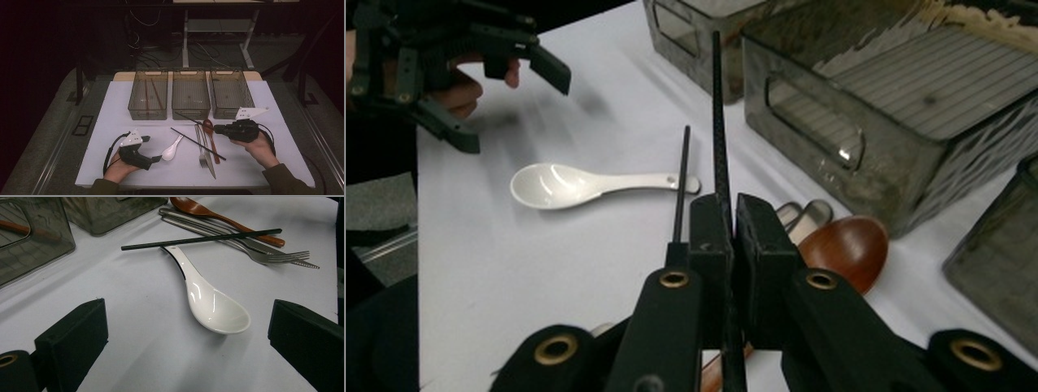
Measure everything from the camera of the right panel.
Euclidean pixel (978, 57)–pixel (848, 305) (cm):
36.1
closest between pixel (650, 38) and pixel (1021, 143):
pixel (1021, 143)
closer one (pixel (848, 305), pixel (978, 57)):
pixel (848, 305)
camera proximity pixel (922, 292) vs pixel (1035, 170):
pixel (1035, 170)
